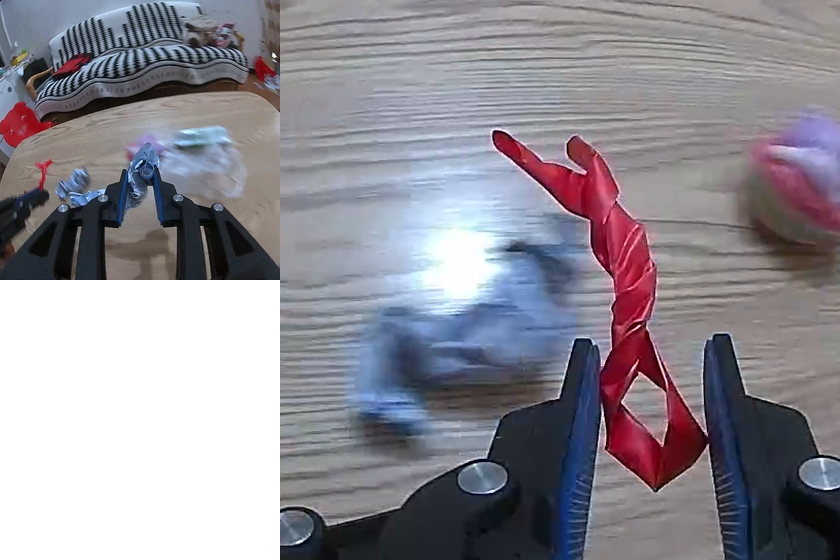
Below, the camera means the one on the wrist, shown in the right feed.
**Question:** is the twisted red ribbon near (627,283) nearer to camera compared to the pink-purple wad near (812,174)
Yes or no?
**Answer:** Yes.

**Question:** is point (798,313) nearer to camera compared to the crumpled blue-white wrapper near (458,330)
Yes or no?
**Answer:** No.

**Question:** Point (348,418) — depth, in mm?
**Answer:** 213 mm.

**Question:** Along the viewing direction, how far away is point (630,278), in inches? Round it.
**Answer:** 5 in.

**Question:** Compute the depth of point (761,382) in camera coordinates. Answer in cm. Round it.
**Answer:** 25 cm.

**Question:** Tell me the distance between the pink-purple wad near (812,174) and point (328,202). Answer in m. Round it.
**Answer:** 0.21 m.

